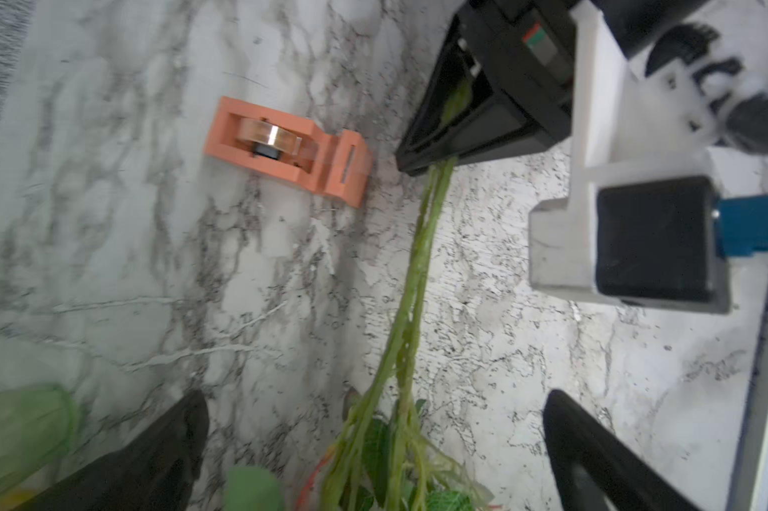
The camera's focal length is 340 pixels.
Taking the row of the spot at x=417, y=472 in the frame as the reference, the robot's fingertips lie above it.
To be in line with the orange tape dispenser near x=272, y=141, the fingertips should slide 6.5cm to the left.
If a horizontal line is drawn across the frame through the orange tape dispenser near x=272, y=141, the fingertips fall below it.
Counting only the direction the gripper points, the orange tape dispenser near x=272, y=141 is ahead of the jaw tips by 16.4cm.
